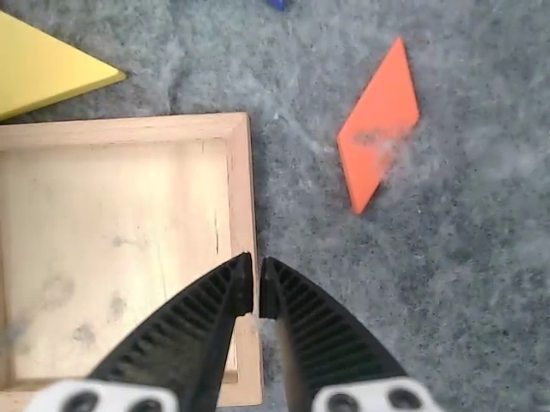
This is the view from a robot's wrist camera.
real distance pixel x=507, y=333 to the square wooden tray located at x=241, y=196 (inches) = 5.2
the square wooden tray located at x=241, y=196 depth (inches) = 6.5
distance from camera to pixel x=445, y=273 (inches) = 6.7
